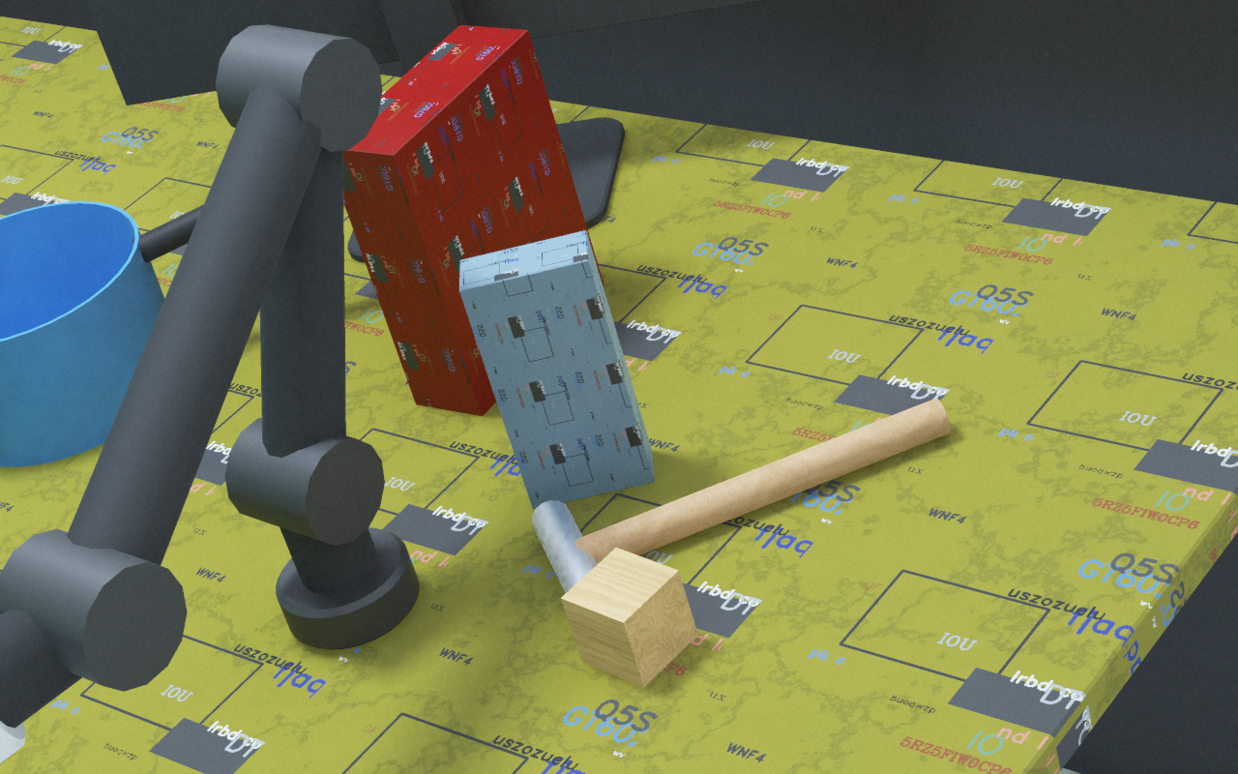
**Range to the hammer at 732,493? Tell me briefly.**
The estimated depth of the hammer at 732,493 from the camera is 1.72m.

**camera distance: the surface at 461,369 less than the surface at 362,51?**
nope

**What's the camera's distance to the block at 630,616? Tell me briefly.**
Looking through the camera, the block at 630,616 is about 1.59m away.

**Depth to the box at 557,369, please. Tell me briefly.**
The box at 557,369 has a depth from the camera of 1.73m.

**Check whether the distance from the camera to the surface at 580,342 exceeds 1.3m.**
yep

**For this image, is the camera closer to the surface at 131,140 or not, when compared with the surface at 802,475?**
nope

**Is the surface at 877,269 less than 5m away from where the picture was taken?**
yep

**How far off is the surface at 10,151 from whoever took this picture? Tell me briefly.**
The distance between the lens and the surface at 10,151 is 2.47m.

